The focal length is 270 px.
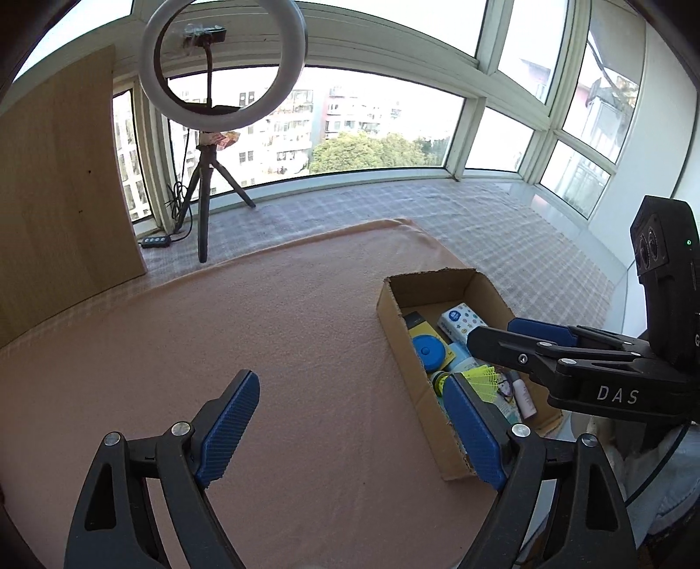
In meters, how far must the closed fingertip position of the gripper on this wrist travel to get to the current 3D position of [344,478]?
0.178

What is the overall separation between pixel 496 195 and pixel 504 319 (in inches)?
28.64

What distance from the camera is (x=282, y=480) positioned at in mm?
218

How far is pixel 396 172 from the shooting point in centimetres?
74.3

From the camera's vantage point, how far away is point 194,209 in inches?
19.31

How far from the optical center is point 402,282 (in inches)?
13.99

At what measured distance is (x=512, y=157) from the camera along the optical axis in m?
1.043

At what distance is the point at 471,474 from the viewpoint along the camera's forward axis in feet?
0.612

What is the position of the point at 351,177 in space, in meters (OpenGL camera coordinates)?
(-0.001, 0.323, -0.668)

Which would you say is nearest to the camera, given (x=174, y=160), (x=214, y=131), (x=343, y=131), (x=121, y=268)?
(x=214, y=131)

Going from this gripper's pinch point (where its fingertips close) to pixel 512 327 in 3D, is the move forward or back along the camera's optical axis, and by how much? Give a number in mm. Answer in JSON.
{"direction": "forward", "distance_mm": 57}

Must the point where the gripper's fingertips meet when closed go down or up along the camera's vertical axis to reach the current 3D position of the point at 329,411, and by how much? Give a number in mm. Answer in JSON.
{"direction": "down", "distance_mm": 90}

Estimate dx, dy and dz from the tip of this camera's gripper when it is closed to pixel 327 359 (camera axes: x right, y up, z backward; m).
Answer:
(-0.029, -0.040, -0.192)

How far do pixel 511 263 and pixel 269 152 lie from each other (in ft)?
2.004

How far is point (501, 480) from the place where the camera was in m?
0.053

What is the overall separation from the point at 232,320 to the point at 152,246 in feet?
0.905

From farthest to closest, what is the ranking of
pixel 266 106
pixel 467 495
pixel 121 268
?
1. pixel 121 268
2. pixel 266 106
3. pixel 467 495

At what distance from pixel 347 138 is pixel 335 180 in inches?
4.65

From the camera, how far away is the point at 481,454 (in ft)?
0.224

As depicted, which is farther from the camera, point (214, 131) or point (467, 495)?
point (214, 131)

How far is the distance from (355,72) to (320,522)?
79.7cm

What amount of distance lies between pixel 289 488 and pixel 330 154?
0.686m

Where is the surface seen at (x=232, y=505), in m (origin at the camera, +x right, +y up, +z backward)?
(-0.118, -0.205, -0.188)

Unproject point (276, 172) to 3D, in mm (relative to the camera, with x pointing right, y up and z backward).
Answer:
(-179, 301, -574)

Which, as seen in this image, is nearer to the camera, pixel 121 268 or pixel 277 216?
pixel 121 268

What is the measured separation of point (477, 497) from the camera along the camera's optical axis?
0.714 ft

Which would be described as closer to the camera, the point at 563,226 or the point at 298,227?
the point at 298,227
